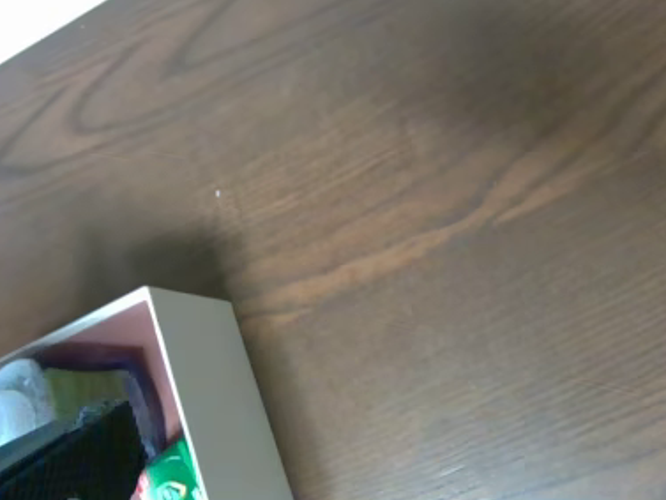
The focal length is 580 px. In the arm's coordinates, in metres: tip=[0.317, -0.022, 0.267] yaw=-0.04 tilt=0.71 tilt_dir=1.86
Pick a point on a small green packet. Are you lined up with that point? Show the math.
Small green packet: at (170, 490)
Spot straight below the gripper: (530, 401)
Offset right in the picture ≈ -0.228 m
Offset up in the picture ≈ -0.059 m
Picture right, in the arm's axes = (cos(yaw), sin(yaw)) = (cos(-0.04), sin(-0.04)) = (0.999, -0.040)
Picture up, in the arm's axes = (-sin(yaw), cos(yaw)) = (0.040, 0.999)
Move = offset right × picture right + offset up × picture up = -0.228 × (0.999, -0.040) + (-0.059) × (0.040, 0.999) = (-0.230, -0.050) m
New position = tip + move = (0.317, -0.022) + (-0.230, -0.050) = (0.087, -0.072) m
Distance to move = √((-0.230)² + (-0.050)²) = 0.235 m
Lined up (within 0.02 m)? 0.235 ≥ 0.02, so no
